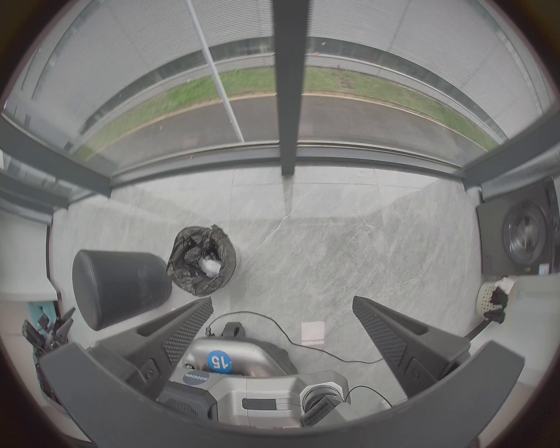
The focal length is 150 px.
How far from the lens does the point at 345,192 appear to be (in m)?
0.742

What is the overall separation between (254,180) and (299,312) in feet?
2.308

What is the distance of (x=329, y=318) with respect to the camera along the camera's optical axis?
2.134 feet

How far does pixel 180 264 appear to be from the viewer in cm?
49.0

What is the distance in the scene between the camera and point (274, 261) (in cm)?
70.7

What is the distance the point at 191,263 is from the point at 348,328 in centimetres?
79.4

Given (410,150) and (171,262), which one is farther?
(410,150)

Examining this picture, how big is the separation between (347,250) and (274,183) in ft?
1.631

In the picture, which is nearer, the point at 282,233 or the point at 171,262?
the point at 171,262

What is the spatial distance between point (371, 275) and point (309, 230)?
15.64 inches

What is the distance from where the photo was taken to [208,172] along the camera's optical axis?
792 mm

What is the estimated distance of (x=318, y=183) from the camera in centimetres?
75.4

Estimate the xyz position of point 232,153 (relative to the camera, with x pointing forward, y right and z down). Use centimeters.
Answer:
(74.8, -25.8, -38.4)

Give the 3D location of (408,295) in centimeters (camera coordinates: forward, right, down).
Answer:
(64.1, 72.1, 39.7)

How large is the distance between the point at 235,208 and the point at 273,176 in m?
0.260

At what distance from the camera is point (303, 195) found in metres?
0.749

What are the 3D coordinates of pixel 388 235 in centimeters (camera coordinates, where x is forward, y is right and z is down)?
(69.9, 57.5, 5.7)

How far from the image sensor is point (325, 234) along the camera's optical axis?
0.716 metres

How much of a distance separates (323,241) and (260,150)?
0.566 m

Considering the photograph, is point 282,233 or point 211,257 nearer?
point 211,257

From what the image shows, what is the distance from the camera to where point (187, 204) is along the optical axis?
77.0 cm
